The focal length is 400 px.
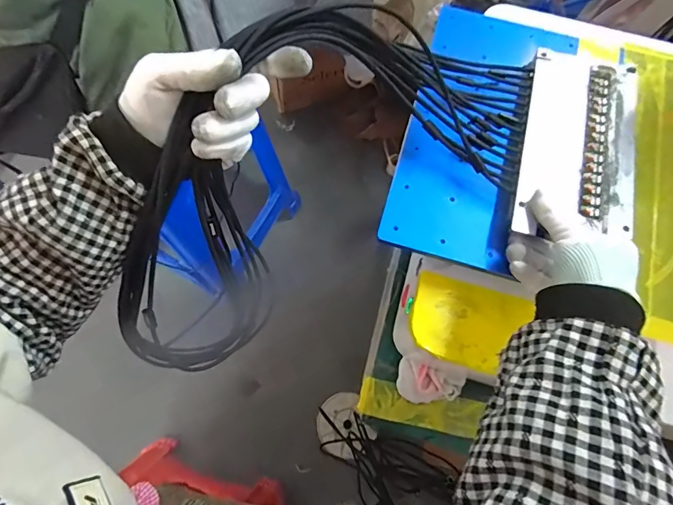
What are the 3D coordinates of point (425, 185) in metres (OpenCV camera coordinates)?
(0.088, -0.066, 0.394)

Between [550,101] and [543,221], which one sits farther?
[550,101]

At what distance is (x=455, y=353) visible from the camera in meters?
0.39

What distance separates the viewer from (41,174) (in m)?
0.28

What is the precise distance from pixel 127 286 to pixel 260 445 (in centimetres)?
77.5

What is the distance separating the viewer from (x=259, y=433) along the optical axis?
38.53 inches

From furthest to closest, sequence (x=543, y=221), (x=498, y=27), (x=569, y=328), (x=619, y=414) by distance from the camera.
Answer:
(x=498, y=27) → (x=543, y=221) → (x=569, y=328) → (x=619, y=414)

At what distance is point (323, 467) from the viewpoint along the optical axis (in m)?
0.96

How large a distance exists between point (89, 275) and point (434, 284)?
30.6 cm

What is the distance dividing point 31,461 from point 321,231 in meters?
0.97

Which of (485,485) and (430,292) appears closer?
(485,485)

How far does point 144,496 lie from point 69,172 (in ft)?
1.18

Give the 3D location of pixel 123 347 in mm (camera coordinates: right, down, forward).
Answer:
(-441, 197, 824)

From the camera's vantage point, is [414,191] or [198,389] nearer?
[414,191]

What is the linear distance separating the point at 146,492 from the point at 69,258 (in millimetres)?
303

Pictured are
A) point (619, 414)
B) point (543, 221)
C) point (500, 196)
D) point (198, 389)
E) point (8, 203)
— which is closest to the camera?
point (619, 414)

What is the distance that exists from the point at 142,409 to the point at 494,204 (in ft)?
2.58

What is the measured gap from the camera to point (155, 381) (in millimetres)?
816

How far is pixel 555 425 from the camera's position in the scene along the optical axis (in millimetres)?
212

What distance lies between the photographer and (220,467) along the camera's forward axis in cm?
95.2

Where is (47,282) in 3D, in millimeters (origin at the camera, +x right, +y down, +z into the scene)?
(-218, 23, 300)

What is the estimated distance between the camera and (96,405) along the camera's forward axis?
768 mm

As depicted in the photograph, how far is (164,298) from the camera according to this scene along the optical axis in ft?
3.41
